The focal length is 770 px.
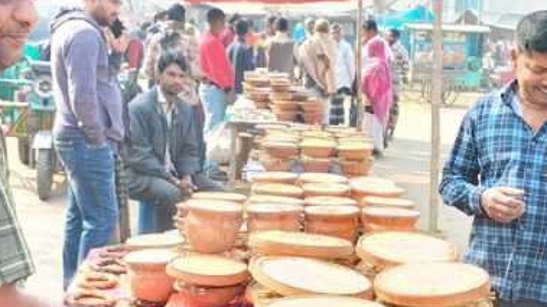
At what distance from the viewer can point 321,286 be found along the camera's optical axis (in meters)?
2.05

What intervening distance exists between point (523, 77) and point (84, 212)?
9.12ft

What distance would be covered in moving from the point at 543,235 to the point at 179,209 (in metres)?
1.29

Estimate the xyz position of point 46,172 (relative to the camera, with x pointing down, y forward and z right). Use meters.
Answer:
(0.18, 7.31, -2.14)

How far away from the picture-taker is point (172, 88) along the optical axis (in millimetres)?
4835

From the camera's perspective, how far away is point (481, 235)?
101 inches

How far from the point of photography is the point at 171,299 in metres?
2.51

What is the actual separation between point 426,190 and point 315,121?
2102 millimetres

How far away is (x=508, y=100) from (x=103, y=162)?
8.47 ft

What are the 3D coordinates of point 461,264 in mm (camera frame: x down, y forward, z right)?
(318, 2195, 537)

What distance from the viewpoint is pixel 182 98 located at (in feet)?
16.3

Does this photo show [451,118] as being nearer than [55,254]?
No

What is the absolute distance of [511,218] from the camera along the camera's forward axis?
93.7 inches

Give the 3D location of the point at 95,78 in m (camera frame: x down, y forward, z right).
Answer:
(-0.42, 4.37, -1.00)

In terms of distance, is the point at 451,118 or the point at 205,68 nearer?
the point at 205,68

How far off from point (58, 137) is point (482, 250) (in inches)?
107

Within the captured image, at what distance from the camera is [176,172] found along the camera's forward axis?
5092 mm

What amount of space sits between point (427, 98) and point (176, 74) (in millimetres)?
17943

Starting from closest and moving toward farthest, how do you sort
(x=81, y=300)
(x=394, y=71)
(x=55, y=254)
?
(x=81, y=300)
(x=55, y=254)
(x=394, y=71)

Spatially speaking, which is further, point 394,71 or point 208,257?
point 394,71

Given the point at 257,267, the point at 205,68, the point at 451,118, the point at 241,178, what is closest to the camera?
the point at 257,267

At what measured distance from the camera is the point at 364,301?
1.92 metres

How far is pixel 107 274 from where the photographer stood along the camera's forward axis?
2.88m
